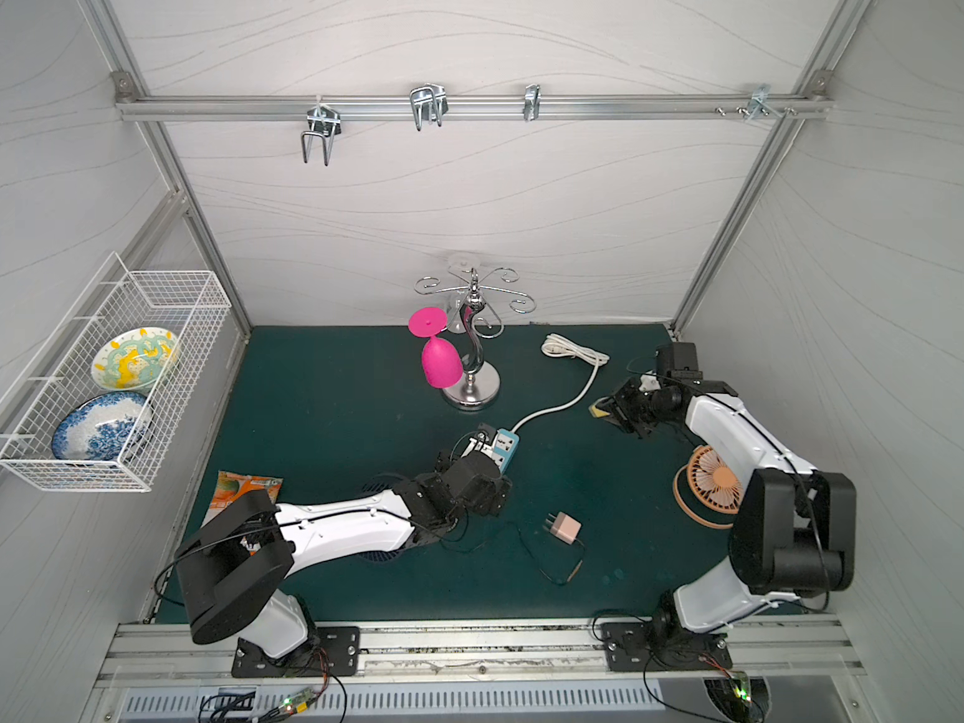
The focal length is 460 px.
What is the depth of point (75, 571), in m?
0.688
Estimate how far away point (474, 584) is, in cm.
82.4
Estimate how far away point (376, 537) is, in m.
0.550
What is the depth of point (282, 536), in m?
0.459
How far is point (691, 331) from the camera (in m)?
1.241
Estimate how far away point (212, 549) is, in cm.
45.7
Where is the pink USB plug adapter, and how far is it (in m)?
(563, 525), 0.865 m
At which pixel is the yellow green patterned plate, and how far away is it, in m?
(129, 359), 0.714 m
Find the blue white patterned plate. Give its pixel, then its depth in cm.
(98, 429), 63.7 cm
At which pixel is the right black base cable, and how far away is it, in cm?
(648, 688), 69.0 cm
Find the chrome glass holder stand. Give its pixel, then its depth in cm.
(473, 316), 93.5 cm
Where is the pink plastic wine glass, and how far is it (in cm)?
(441, 364), 93.3 cm
